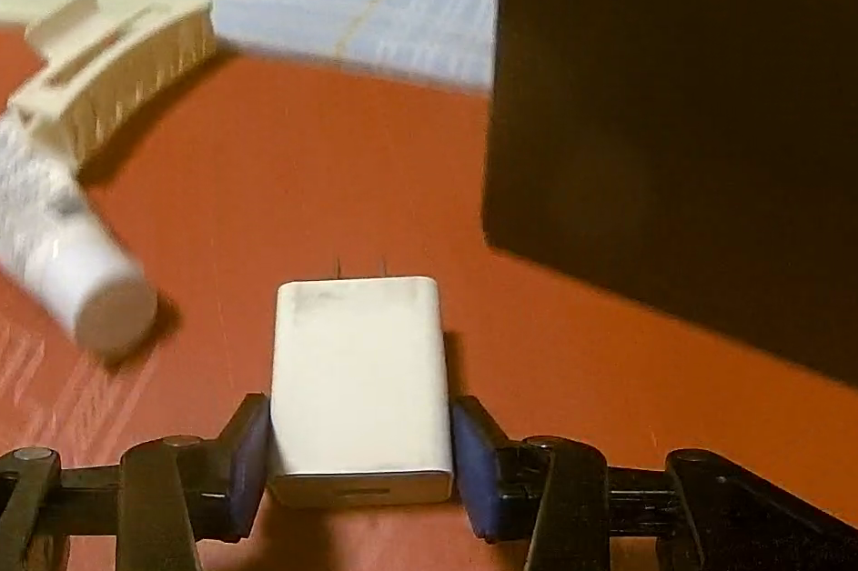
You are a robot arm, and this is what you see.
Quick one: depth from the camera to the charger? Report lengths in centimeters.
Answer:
13.4 centimeters
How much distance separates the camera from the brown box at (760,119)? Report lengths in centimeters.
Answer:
11.9 centimeters
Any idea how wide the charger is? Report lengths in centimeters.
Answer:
3.5 centimeters
